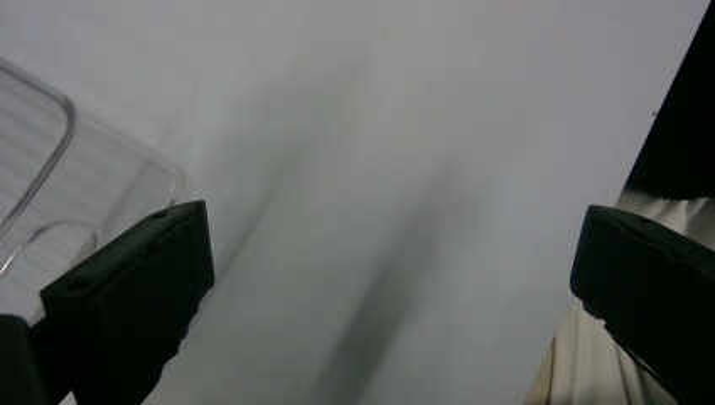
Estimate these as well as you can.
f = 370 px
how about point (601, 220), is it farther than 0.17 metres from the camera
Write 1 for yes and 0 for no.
0
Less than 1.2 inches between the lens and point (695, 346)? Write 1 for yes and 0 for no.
0
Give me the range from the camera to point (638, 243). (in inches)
2.7 inches
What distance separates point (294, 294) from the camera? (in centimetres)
17.3 centimetres
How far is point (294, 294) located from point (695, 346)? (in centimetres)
14.3 centimetres
